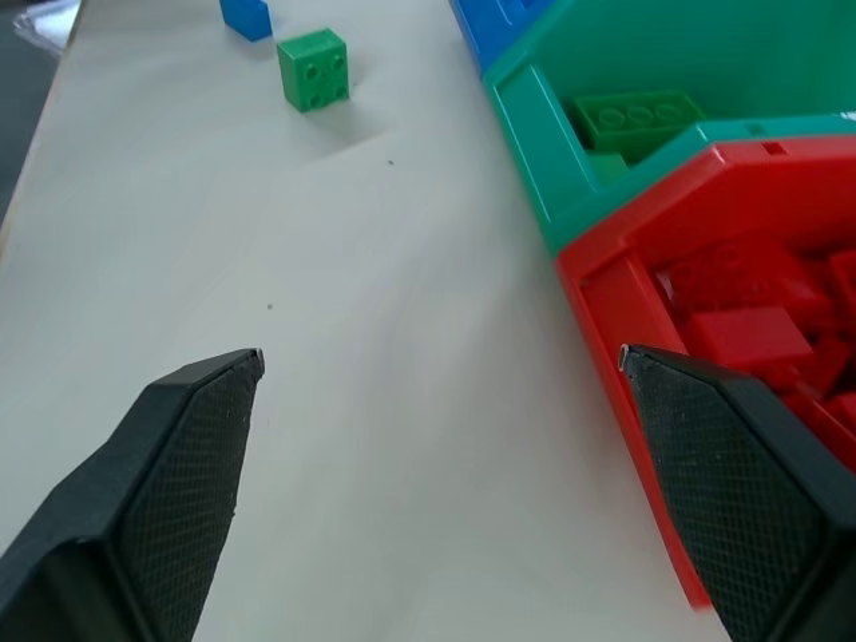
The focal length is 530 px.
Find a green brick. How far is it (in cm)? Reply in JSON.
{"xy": [313, 59], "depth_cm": 27.2}
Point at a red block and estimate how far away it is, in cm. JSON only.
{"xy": [759, 341], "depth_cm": 17.1}
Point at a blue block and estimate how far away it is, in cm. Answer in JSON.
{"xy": [491, 23], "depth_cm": 28.0}
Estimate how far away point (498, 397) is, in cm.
20.1
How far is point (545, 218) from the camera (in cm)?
22.0
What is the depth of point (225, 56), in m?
0.33
